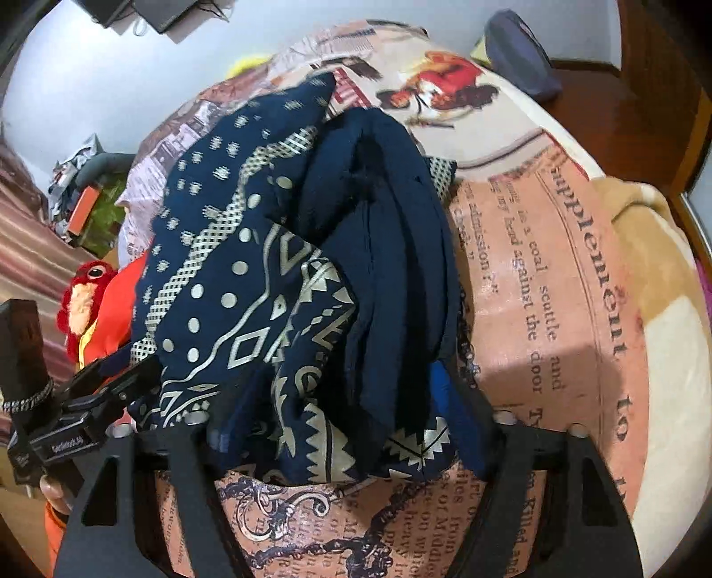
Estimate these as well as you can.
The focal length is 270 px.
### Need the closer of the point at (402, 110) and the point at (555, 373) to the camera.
The point at (555, 373).

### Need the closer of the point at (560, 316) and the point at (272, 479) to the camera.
The point at (272, 479).

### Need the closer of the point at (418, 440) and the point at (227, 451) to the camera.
The point at (227, 451).

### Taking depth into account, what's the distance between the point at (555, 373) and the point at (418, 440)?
About 79 mm.

